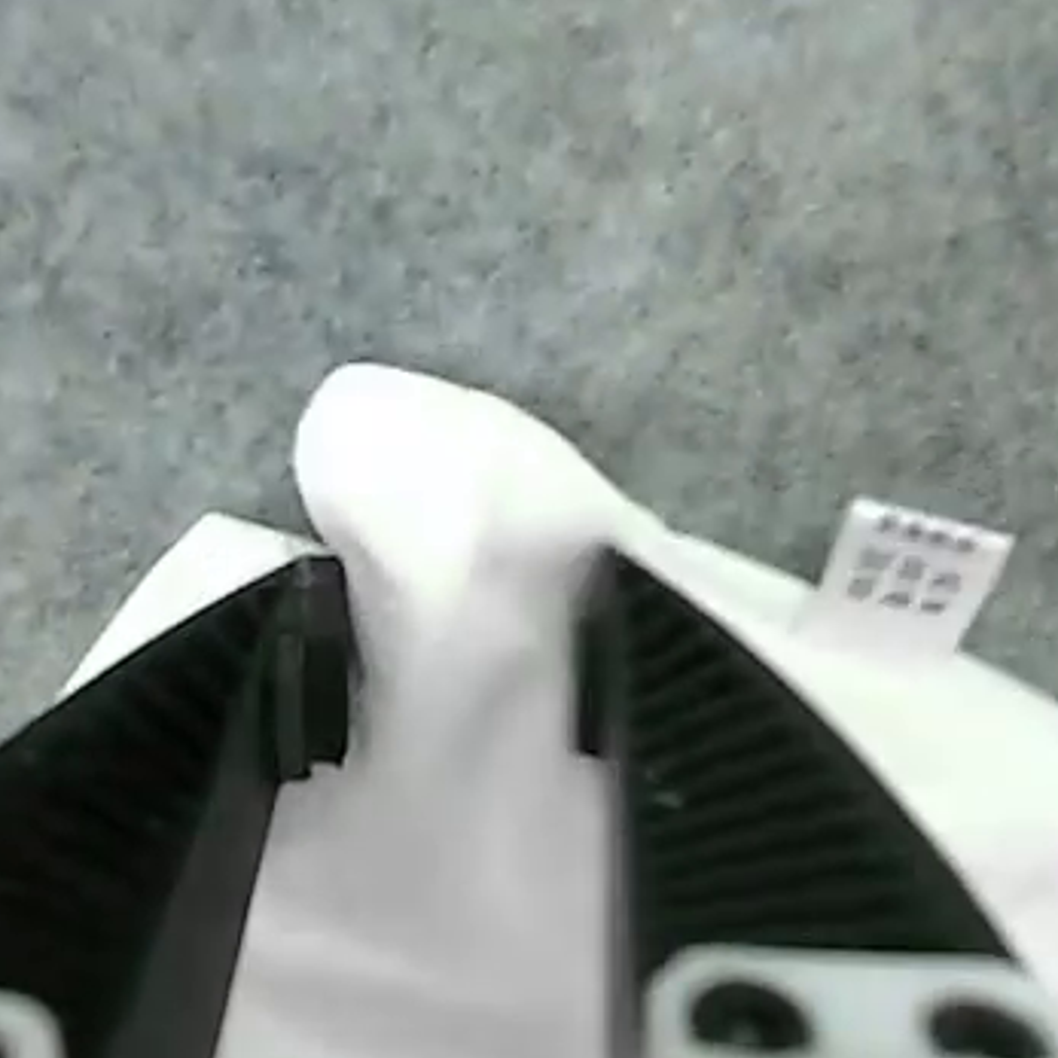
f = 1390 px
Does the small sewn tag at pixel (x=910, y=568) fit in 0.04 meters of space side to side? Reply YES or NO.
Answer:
YES.
